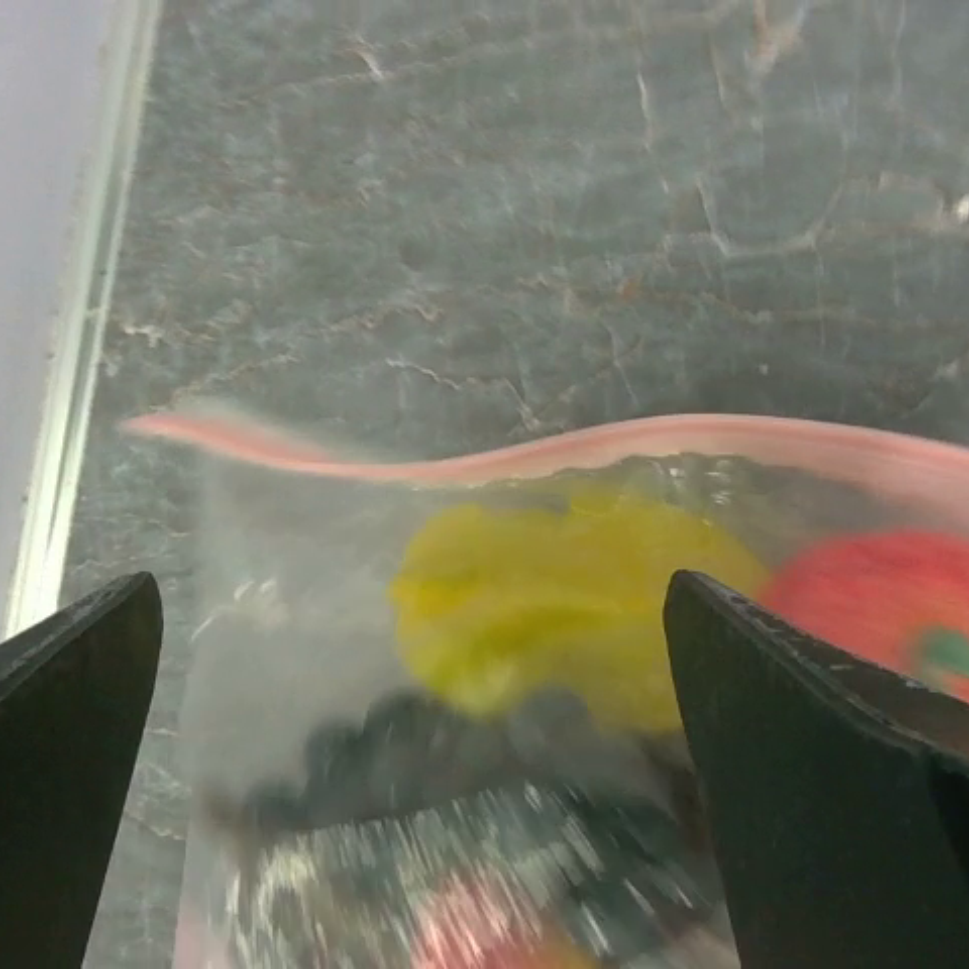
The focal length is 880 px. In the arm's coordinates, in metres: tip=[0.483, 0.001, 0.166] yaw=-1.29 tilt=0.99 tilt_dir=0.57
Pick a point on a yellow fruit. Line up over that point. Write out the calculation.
Yellow fruit: pixel (531, 584)
Going straight down, the gripper lands at: (601, 562)
Offset right in the image ≈ -0.024 m
Offset up in the image ≈ -0.008 m
Image right, in the arm's axes = (cos(yaw), sin(yaw)) = (cos(-1.29), sin(-1.29)) = (0.277, -0.961)
Image up, in the arm's axes = (-sin(yaw), cos(yaw)) = (0.961, 0.277)
Move = offset right × image right + offset up × image up = -0.024 × (0.277, -0.961) + (-0.008) × (0.961, 0.277) = (-0.014, 0.021) m
Target = tip + move = (0.483, 0.001) + (-0.014, 0.021) = (0.469, 0.022) m
Distance to move = √((-0.014)² + 0.021²) = 0.025 m
Lined up before the move (within 0.02 m)? 0.025 ≥ 0.02, so no
